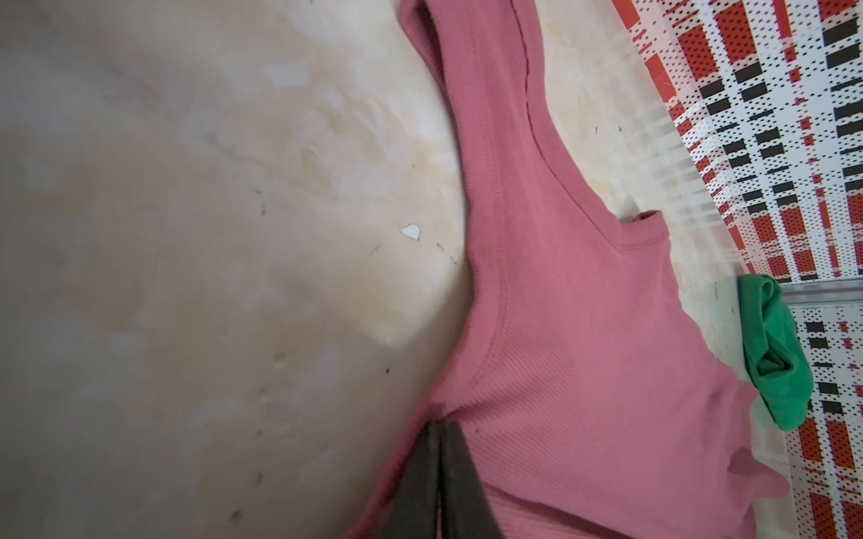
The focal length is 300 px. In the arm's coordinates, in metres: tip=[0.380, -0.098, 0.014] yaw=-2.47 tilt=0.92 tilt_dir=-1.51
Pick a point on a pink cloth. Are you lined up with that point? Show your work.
Pink cloth: pixel (594, 401)
Going straight down, the gripper lands at: (421, 436)
Gap right in the image ≈ 0.094 m
Gap up in the image ≈ 0.002 m
Image right, in the arm's axes = (cos(yaw), sin(yaw)) = (cos(-2.47), sin(-2.47)) = (-0.783, -0.622)
Image up, in the arm's axes = (-sin(yaw), cos(yaw)) = (0.622, -0.783)
Move = gap right × image right + gap up × image up = 0.094 × (-0.783, -0.622) + 0.002 × (0.622, -0.783) = (-0.072, -0.060) m
New position = tip + move = (0.380, -0.098) + (-0.072, -0.060) = (0.308, -0.158) m
Distance to move = √((-0.072)² + (-0.060)²) = 0.094 m
Lined up (within 0.02 m)? 0.094 ≥ 0.02, so no
